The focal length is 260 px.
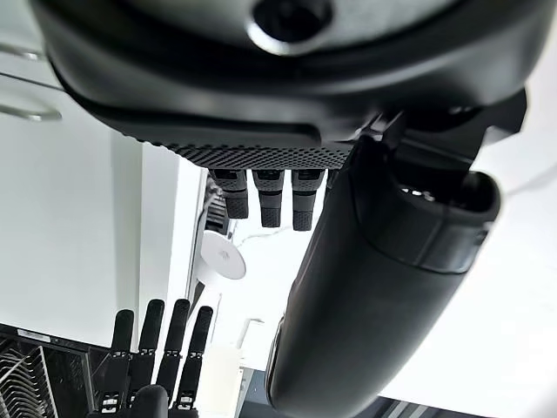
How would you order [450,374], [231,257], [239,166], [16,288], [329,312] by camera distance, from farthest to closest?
[450,374] > [231,257] > [16,288] > [239,166] > [329,312]

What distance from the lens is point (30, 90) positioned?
0.941 ft

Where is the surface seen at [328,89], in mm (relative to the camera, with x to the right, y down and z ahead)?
(7, -23, 47)

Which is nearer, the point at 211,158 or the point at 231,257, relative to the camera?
the point at 211,158

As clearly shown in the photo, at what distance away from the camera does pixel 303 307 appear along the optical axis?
0.08 m

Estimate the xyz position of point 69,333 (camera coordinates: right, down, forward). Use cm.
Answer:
(-38.4, 19.7, 45.7)

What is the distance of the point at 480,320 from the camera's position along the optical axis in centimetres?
104.9

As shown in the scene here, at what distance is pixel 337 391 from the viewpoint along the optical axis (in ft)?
0.28

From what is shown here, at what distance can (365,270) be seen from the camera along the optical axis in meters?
0.06

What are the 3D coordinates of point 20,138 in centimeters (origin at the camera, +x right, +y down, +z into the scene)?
(-32.3, -9.7, 31.1)

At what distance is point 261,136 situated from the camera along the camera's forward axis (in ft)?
0.20

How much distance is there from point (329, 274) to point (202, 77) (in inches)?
2.06

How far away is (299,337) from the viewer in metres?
0.08

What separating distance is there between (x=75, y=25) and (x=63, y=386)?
29.14 inches

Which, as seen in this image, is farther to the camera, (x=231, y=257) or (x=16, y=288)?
(x=231, y=257)

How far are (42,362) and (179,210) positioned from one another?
0.47 meters

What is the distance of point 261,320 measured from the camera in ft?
3.66

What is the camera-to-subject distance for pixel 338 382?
8.5 centimetres

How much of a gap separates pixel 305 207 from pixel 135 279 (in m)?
0.34

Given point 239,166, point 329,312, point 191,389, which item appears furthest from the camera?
point 191,389

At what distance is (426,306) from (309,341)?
0.121 ft

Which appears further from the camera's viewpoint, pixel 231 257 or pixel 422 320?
pixel 231 257

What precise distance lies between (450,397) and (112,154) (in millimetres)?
1659
